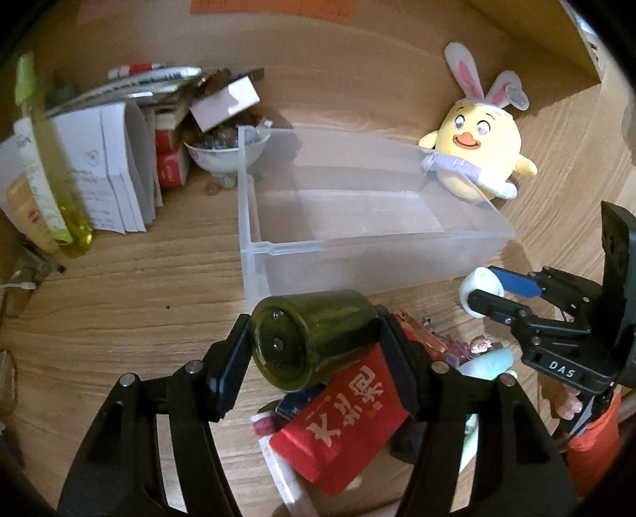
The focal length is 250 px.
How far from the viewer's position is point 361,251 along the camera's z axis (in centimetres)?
14.1

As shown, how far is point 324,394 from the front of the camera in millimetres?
127

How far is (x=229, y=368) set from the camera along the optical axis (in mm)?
74

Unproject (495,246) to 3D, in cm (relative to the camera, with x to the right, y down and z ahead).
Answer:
(18.2, -1.1, 20.1)

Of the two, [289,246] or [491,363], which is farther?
[491,363]

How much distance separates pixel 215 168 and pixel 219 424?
0.246m

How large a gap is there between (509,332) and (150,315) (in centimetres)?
34.7

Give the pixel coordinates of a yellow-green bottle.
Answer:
[52, 166]

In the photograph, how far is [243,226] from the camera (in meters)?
0.121

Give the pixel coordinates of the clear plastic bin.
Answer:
[254,222]

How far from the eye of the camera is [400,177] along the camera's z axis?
305 mm

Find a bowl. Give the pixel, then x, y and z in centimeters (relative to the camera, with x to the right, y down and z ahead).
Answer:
(223,154), at (-9.8, -10.6, 22.5)

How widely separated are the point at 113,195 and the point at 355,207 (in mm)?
258

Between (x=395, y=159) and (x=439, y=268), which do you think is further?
(x=395, y=159)

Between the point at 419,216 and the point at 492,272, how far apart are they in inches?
5.47

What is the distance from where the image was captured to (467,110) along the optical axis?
277 millimetres

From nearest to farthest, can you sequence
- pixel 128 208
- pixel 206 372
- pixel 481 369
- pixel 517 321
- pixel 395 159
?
pixel 206 372 → pixel 517 321 → pixel 481 369 → pixel 128 208 → pixel 395 159

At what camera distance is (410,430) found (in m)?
0.116

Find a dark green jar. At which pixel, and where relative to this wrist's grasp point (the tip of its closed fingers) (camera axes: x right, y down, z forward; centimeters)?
(310, 338), offset (-0.2, -0.4, -4.2)

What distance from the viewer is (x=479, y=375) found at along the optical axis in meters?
0.147

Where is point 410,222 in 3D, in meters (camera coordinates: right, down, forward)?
(0.114, -0.043, 0.283)
